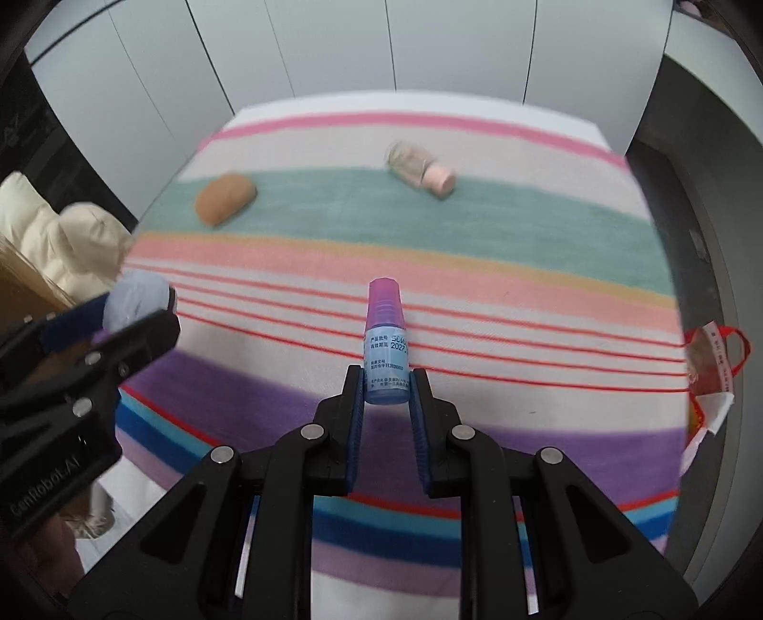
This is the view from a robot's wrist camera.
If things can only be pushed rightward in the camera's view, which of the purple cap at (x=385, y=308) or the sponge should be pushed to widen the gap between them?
The purple cap.

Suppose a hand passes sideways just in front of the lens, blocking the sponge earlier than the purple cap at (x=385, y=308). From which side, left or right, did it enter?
Left.

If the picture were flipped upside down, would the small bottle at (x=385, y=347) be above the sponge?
Yes.

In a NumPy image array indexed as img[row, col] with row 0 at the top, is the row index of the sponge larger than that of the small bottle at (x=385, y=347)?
No.

